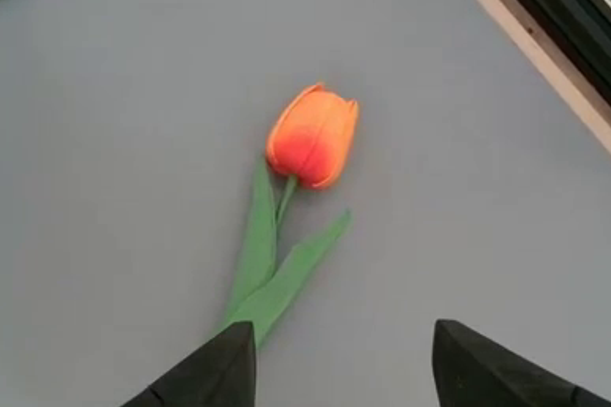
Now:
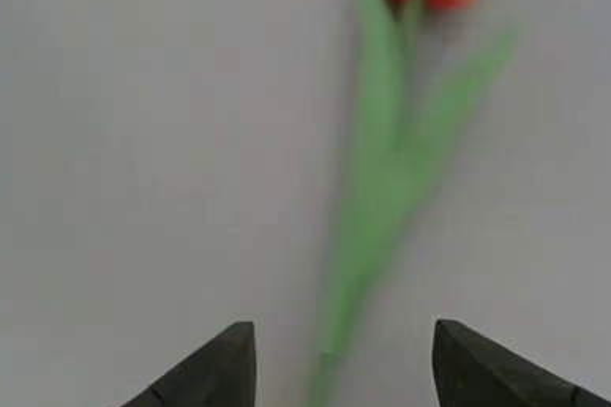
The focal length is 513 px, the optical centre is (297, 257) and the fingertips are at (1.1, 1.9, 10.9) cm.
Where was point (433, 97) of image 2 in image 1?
[298, 249]
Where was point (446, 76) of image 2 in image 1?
[309, 236]
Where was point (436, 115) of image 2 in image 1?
[299, 262]
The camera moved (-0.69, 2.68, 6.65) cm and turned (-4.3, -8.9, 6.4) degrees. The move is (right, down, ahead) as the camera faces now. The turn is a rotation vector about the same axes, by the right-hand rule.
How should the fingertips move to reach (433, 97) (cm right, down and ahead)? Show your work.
In image 1: (298, 249)
Lens distortion: small
Corrected for the turn = (298, 249) rotated by (4.3, 8.9, -6.4) degrees = (375, 205)
Shift in y = 205 - 97 = 108 px
Pixels from centre = 205 - 257 = -52 px
Depth = (focal length * move down - pixels from centre * move ahead) / shift = (513 * 2.68 - (-52) * 6.65) / 108 = (1374.84 - (-345.8)) / 108 = 1720.64 / 108 = 15.9 cm
Right of the camera = (x - centre x) * depth / focal length = (433 - 297) * 15.9 / 513 = 4.2 cm
Down from the camera = (y - centre y) * depth / focal length = (97 - 257) * 15.9 / 513 = -5.0 cm
Offset = (right, down, depth) - fingertips = (4.2, -5.0, 15.9) - (1.1, 1.9, 10.9) = (3.1, -6.9, 5.0) cm
Would the fingertips close on that exact spot? no
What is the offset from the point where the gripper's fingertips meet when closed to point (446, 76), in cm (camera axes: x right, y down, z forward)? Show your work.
In image 1: (309, 236)
Lens distortion: small
Corrected for the turn = (309, 236) rotated by (4.3, 8.9, -6.4) degrees = (385, 191)
Shift in y = 191 - 76 = 115 px
Pixels from centre = 191 - 257 = -66 px
Depth = (focal length * move down - pixels from centre * move ahead) / shift = (513 * 2.68 - (-66) * 6.65) / 115 = (1374.84 - (-438.9)) / 115 = 1813.74 / 115 = 15.8 cm
Right of the camera = (x - centre x) * depth / focal length = (446 - 297) * 15.8 / 513 = 4.6 cm
Down from the camera = (y - centre y) * depth / focal length = (76 - 257) * 15.8 / 513 = -5.6 cm
Offset = (right, down, depth) - fingertips = (4.6, -5.6, 15.8) - (1.1, 1.9, 10.9) = (3.5, -7.5, 4.9) cm
Would the fingertips close on that exact spot? no
